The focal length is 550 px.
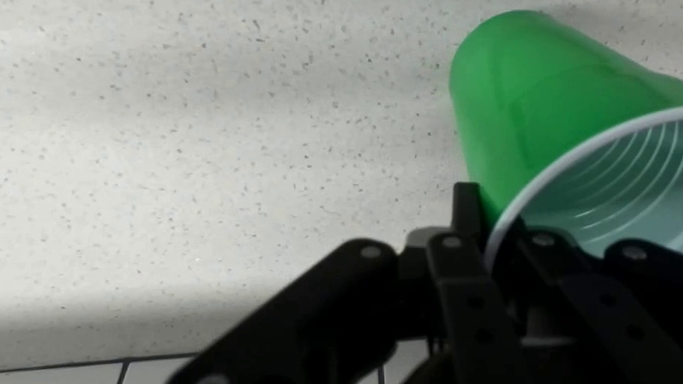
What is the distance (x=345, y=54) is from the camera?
0.284m

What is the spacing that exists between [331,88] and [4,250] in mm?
249

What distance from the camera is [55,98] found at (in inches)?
11.85

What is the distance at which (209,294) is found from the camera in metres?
0.411

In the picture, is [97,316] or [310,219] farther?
[97,316]

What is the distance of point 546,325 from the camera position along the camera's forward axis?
109 millimetres

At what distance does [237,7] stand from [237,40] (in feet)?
0.060

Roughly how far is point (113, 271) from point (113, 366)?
11.2cm

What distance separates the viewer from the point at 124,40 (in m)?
0.279

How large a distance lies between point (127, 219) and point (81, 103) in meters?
0.087

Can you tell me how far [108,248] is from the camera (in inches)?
14.86

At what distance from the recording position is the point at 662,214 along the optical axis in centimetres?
18.3

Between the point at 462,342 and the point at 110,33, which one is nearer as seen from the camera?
the point at 462,342

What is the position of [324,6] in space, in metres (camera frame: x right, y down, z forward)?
(-0.008, -0.092, 0.266)

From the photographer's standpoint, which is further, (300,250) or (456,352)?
(300,250)

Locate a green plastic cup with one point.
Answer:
(549, 90)

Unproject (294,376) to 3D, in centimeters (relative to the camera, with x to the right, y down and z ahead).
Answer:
(-0.7, 2.9, 8.8)

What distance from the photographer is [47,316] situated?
0.424 meters
